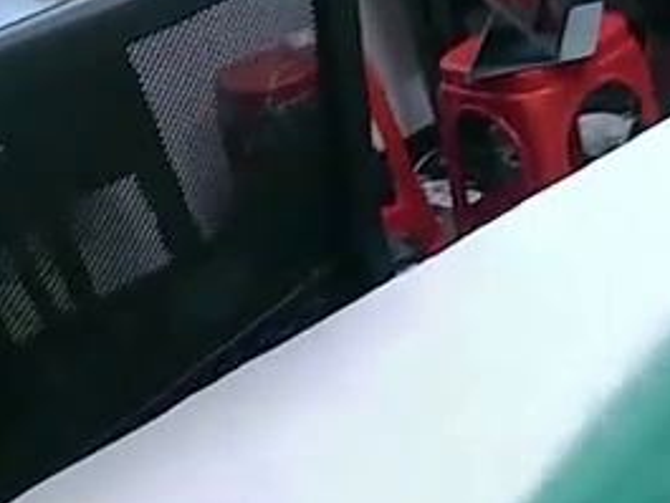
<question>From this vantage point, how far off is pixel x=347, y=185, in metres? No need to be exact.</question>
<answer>0.76 metres</answer>
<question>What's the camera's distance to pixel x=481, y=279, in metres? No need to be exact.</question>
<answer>0.59 metres</answer>
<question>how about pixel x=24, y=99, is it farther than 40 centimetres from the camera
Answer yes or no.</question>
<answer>yes</answer>
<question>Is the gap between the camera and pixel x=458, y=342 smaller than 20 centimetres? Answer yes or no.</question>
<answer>no</answer>
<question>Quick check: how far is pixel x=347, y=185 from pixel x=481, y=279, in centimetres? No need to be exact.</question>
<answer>19 centimetres</answer>
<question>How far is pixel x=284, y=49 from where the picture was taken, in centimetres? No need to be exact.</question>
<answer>66 centimetres</answer>
